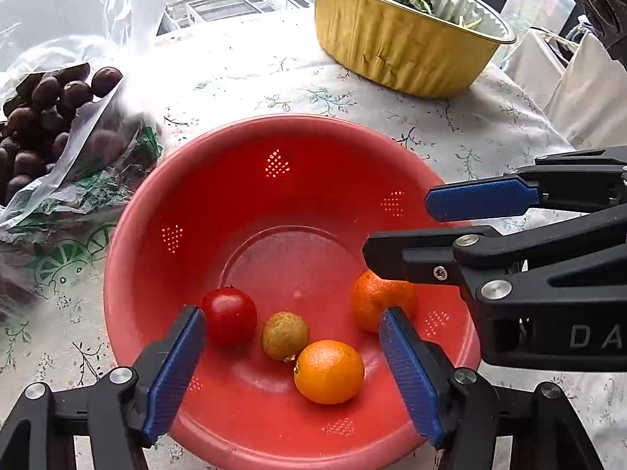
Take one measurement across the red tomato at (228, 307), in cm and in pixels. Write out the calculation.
Real size ≈ 3.2 cm
Endpoints: (223, 287), (238, 345)
Apparent size = sqrt((238 - 223)^2 + (345 - 287)^2) = 60 px
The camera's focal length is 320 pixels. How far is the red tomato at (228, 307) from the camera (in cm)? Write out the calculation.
Distance = focal length * real size / apparent size = 320 * 3.2 / 60 = 17.1 cm
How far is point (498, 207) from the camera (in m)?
0.12
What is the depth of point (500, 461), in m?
0.14
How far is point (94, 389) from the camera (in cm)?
6.4
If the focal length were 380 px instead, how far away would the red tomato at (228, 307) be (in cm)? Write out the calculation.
Distance = focal length * real size / apparent size = 380 * 3.2 / 60 = 20.3 cm
